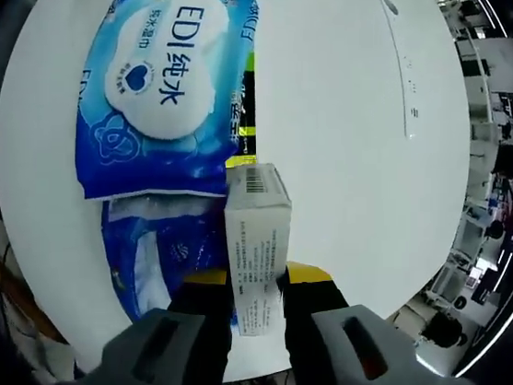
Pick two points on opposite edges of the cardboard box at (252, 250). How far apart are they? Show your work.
True span ≈ 2.7 cm
Opposite edges: (228, 250), (286, 250)
Apparent span = 286 − 228 = 58 px
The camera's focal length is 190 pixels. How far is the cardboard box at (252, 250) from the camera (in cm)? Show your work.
Distance from the camera = focal length × true span ÷ apparent span = 190 × 2.7 ÷ 58 = 8.8 cm
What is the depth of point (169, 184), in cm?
10.2
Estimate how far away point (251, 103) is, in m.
0.14
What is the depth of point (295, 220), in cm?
17.8
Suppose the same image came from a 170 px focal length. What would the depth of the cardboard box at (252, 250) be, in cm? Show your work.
Distance from the camera = focal length × true span ÷ apparent span = 170 × 2.7 ÷ 58 = 7.9 cm
